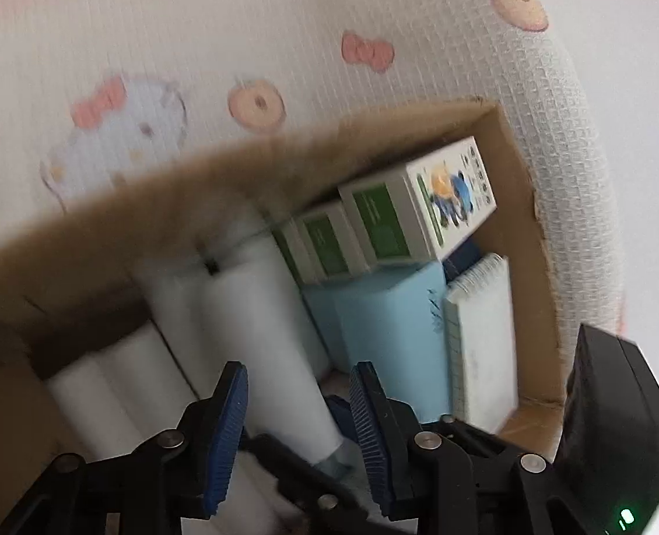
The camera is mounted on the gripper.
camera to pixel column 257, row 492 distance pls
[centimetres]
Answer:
21.8 centimetres
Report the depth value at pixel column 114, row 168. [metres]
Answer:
0.225 metres
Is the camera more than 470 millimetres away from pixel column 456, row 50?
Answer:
No
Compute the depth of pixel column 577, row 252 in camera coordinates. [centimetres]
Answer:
22.0 centimetres
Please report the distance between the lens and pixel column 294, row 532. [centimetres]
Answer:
22.4 centimetres
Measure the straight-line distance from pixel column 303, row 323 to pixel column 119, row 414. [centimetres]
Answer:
13.3 centimetres
